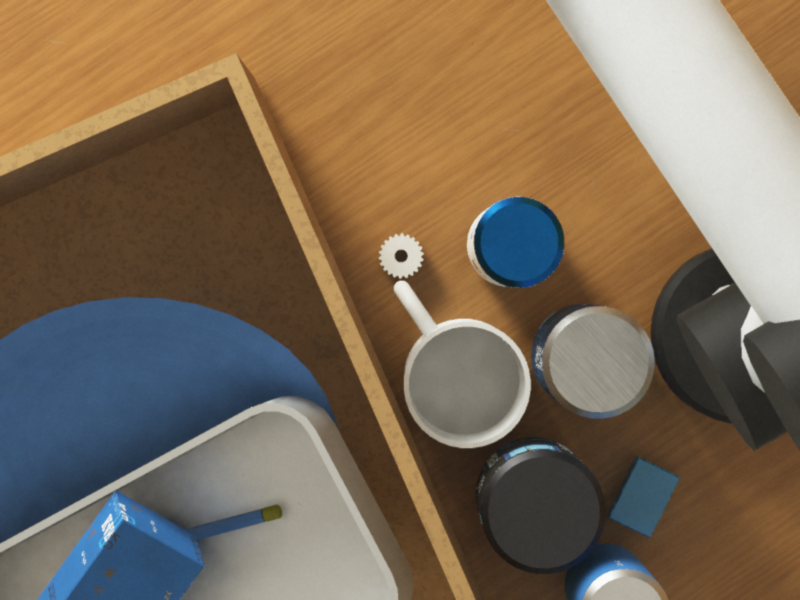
1. So how far away from us is the block seen at (x=642, y=496) in this picture? Round it.
5 feet
2. Depth reading at the surface at (x=380, y=527)? Round it.
4 feet
3. I'd like the distance from the camera to the gear seen at (x=396, y=246). Round it.
5 feet
4. What's the depth to the surface at (x=519, y=33)? Round it.
5 feet
